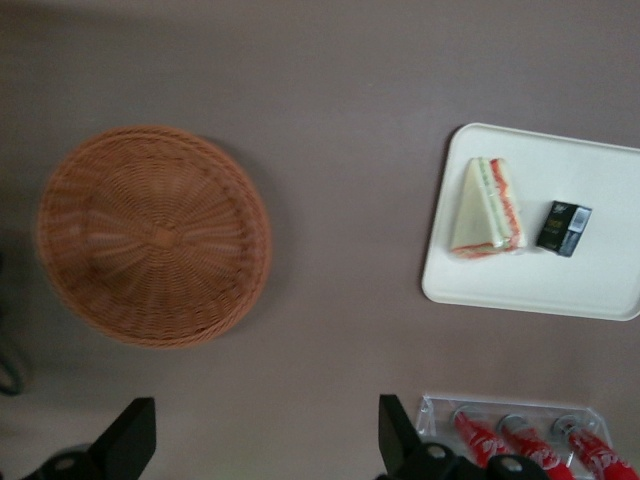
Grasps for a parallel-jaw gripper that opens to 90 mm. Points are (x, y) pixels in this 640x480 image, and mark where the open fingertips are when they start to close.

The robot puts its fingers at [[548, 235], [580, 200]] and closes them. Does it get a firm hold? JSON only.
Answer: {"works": false, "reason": "finger_hits_object"}

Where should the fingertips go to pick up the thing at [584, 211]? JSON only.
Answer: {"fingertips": [[543, 254], [573, 199]]}

